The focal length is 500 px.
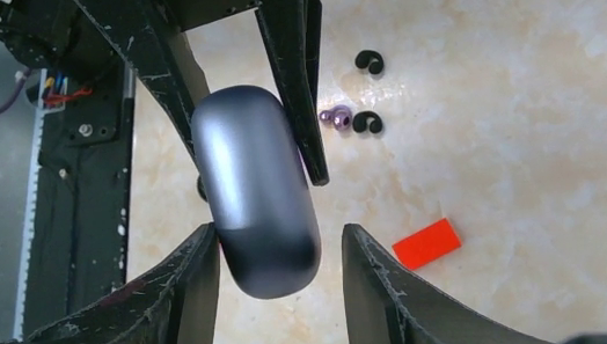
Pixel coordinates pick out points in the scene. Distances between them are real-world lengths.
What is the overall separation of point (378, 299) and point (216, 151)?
0.069m

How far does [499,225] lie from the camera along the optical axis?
0.408 meters

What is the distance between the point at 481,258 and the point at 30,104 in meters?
0.523

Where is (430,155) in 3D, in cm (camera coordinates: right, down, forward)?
(11.0, -1.4, 43.7)

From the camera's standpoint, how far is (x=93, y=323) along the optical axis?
7.7 cm

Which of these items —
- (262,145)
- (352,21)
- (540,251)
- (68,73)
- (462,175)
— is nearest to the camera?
(262,145)

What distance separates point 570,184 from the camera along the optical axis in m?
0.399

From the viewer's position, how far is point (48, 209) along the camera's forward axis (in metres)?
0.538

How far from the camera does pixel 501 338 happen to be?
0.069 metres

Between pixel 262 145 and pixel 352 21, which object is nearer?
pixel 262 145

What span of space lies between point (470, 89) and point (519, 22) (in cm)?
7.5

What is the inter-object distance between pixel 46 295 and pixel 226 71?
29.7cm

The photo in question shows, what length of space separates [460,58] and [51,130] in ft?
1.465

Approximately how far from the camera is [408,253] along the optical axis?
0.412 meters

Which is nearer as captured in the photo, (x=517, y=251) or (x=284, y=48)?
(x=284, y=48)

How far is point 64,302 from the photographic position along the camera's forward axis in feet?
1.652

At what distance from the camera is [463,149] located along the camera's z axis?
43.0 cm

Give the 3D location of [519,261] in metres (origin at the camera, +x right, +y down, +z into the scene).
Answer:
(0.171, 0.070, 0.397)

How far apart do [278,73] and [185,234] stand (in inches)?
14.32

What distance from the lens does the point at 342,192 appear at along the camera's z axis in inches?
17.82

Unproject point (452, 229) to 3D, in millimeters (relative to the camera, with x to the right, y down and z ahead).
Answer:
(120, 47, 406)

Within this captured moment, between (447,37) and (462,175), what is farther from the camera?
(447,37)

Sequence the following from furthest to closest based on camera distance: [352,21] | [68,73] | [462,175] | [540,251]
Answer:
[68,73]
[352,21]
[462,175]
[540,251]
